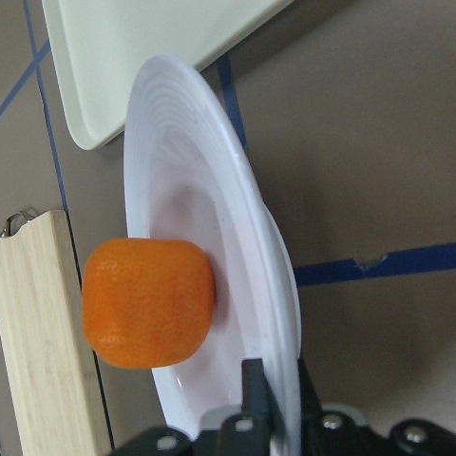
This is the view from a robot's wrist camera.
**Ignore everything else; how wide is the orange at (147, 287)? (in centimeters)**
About 6.3cm.

